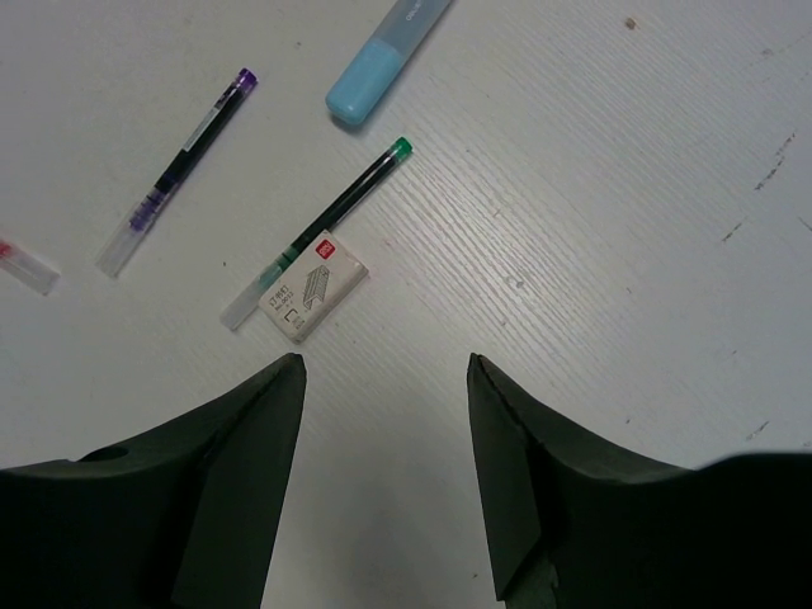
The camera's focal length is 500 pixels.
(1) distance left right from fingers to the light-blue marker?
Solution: 1.3 cm to the left
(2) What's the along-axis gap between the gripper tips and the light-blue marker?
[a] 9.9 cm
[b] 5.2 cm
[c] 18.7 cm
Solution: [c]
